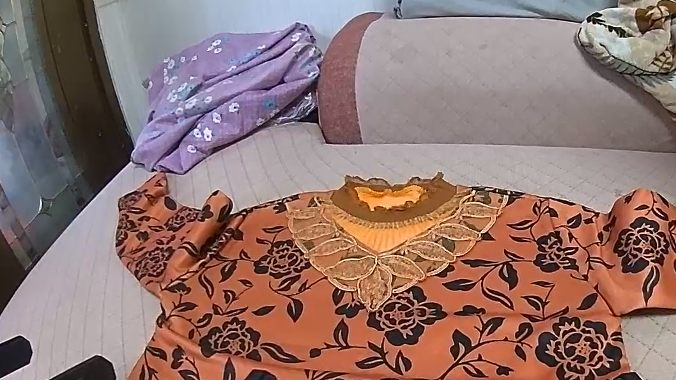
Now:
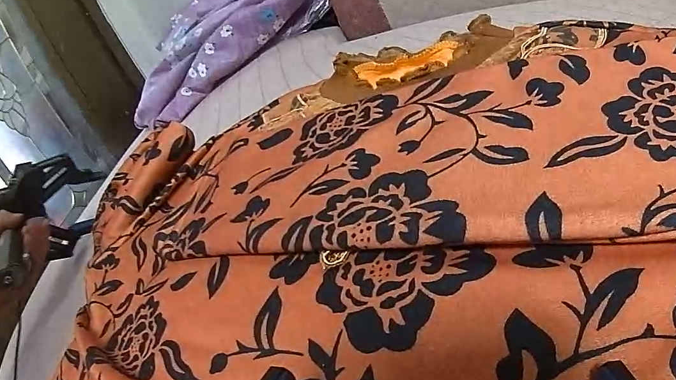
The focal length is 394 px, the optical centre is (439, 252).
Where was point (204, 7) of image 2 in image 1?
[207, 70]
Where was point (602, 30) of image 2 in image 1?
[505, 196]
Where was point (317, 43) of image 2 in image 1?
[304, 139]
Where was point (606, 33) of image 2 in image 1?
[508, 198]
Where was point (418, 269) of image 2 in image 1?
[415, 316]
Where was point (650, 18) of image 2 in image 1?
[539, 179]
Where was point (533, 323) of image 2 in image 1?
[462, 337]
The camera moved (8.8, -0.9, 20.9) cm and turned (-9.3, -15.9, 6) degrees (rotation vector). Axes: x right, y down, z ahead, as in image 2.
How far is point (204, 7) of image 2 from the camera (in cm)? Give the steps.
Match in image 1: (207, 70)
Lens distortion: too large to triangulate
Estimated depth: about 55.1 cm
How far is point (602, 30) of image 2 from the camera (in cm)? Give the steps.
Match in image 1: (505, 196)
Lens distortion: too large to triangulate
Estimated depth: about 21.8 cm
